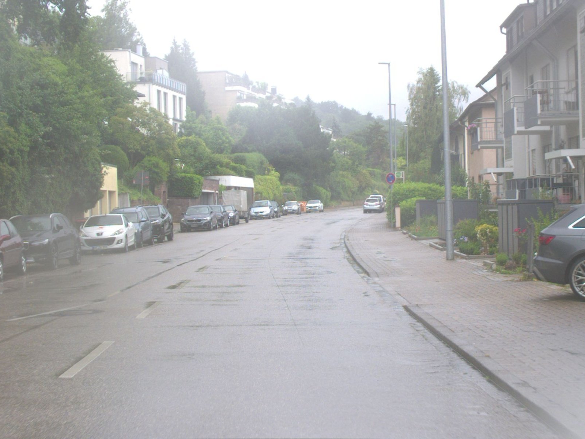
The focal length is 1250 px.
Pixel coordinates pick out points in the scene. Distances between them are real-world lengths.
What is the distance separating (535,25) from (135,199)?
31228 millimetres

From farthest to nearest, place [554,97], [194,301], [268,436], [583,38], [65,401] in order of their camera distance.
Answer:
1. [554,97]
2. [583,38]
3. [194,301]
4. [65,401]
5. [268,436]

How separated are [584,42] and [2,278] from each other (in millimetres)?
20404

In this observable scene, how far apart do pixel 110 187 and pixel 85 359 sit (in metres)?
46.2

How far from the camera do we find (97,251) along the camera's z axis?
43881 mm

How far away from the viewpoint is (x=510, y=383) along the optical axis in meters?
11.2

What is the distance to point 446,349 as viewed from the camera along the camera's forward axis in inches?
569

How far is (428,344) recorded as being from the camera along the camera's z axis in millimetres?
15249

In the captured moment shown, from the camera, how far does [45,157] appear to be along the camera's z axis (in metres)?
47.7

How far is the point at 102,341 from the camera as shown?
591 inches

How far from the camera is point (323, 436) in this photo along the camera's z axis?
28.7 ft

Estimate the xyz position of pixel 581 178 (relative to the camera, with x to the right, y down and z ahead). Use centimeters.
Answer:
(930, -130, 4044)

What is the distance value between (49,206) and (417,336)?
34.8 meters

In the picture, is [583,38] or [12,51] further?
[12,51]

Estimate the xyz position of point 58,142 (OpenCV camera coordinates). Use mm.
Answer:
(-9044, -2966, 48265)

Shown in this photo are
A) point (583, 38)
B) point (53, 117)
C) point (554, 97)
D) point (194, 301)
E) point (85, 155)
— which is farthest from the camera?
point (85, 155)

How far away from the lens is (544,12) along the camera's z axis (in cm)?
5118

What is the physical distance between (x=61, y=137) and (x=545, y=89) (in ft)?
60.5

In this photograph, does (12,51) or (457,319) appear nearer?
(457,319)

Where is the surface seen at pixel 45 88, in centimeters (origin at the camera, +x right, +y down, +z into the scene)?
(-972, -511, 4914)

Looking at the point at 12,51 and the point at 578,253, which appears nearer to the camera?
the point at 578,253

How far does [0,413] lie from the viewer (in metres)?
9.76

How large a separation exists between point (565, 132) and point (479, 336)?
25.5 m
